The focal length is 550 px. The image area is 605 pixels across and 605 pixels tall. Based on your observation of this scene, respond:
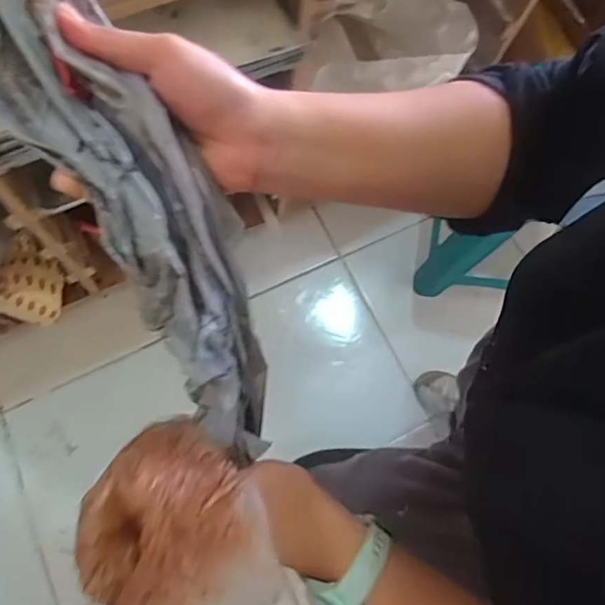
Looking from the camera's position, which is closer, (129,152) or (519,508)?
(129,152)

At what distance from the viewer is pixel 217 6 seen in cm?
66.2

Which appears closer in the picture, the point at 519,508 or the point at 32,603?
the point at 519,508

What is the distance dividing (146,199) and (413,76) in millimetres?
749

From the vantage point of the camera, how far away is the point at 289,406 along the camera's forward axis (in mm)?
1191

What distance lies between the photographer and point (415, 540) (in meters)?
0.55

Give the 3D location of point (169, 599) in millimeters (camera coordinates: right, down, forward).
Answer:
(-62, 134, 271)

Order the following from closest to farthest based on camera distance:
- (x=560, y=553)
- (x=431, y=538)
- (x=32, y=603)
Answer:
(x=560, y=553) < (x=431, y=538) < (x=32, y=603)

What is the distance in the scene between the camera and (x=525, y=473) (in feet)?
1.10

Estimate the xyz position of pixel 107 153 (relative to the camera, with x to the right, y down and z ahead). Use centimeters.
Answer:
(-9.3, -7.1, 25.0)

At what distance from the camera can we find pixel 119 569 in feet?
0.89

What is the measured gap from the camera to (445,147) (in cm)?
30.5

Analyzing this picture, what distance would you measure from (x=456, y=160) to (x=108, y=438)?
1017 millimetres

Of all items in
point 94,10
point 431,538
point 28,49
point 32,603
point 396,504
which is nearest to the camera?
point 28,49

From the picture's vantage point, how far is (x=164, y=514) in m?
0.26

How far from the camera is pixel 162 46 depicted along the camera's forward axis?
0.831 feet

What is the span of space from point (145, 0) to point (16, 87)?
0.33 m

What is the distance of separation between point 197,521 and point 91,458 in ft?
3.10

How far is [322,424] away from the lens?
119.1 cm

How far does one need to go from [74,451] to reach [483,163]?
1.05 m

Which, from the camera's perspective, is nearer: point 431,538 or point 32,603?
point 431,538

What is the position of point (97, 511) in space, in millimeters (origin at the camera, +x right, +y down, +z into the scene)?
(-95, 94, 265)

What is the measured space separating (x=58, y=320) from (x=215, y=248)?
0.95m
